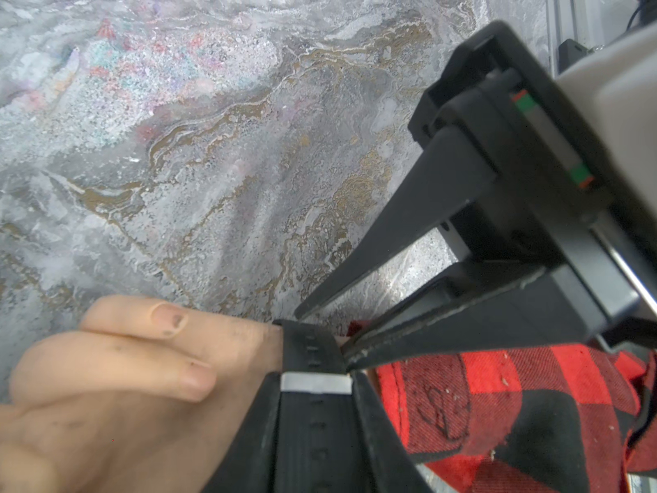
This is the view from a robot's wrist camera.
3D distance between pixel column 188, row 171 and pixel column 151, row 16 - 109 millimetres.
3D distance between pixel column 584, row 421 and pixel column 319, row 17 - 306 millimetres.
3D distance between pixel column 209, row 160 and pixel column 251, row 316 - 92 millimetres.
depth of pixel column 584, row 421 - 155 millimetres.
